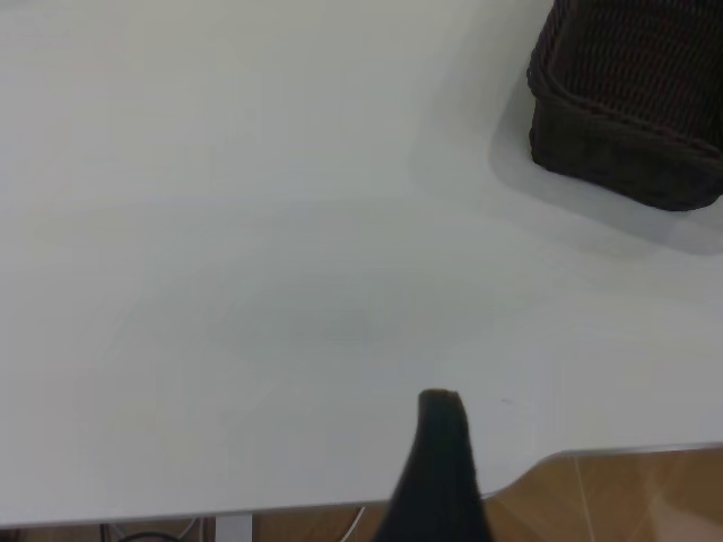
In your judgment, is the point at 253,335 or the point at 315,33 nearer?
the point at 253,335

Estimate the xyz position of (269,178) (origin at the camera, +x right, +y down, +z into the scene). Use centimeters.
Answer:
(-8.1, -8.2, 56.2)

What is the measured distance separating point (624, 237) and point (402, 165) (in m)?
0.185

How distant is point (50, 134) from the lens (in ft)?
1.883

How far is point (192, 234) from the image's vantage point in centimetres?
53.7

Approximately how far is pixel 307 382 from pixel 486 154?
9.66 inches

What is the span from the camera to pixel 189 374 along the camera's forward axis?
48.7 cm

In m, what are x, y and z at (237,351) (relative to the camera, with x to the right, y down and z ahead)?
(-0.094, 0.052, 0.496)

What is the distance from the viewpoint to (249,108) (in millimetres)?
592

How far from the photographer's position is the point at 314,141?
0.580 meters

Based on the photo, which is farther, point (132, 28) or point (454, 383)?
point (132, 28)

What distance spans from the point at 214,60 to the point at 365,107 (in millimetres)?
142

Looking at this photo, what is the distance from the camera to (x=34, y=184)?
55.2cm

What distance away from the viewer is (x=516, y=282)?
528 mm

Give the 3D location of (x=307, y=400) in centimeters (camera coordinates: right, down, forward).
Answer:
(-4.3, 8.4, 48.2)

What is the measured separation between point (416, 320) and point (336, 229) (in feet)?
0.321

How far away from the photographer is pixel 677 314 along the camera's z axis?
520mm

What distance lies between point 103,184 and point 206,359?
0.573 feet

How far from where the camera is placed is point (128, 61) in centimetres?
61.1

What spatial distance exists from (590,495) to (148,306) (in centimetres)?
99.5

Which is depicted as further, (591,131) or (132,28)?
(132,28)
